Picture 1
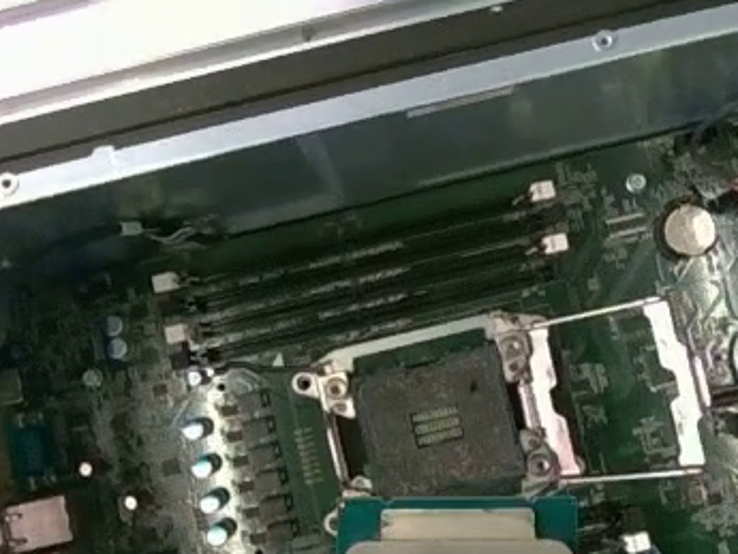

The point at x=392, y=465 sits 0.326 m from the camera.
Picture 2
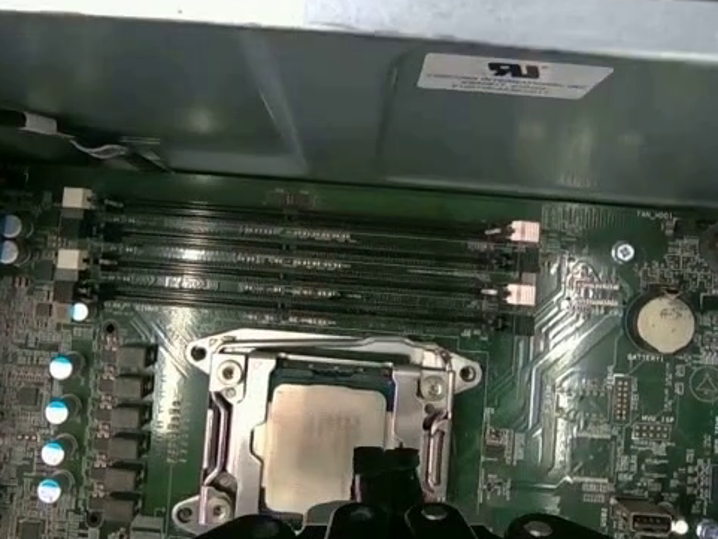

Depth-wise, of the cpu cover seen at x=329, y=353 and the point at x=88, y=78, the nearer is the point at x=88, y=78.
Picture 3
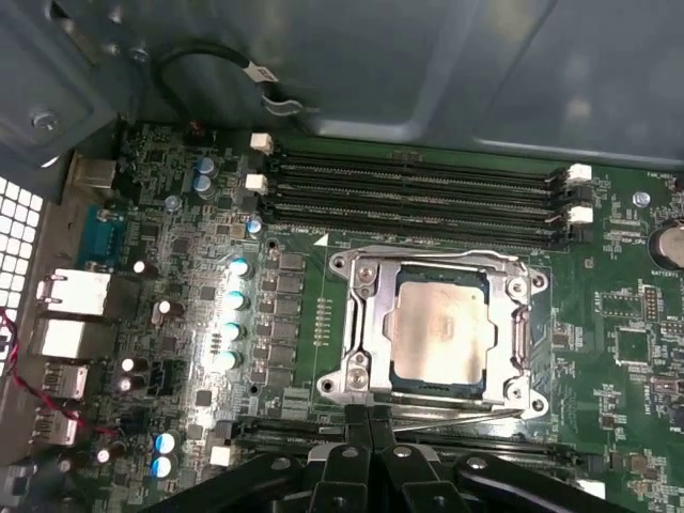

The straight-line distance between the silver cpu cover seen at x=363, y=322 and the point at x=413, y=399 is 0.039 m.
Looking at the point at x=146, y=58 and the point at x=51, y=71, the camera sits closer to the point at x=51, y=71.
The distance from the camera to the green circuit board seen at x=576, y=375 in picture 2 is 0.210 m.
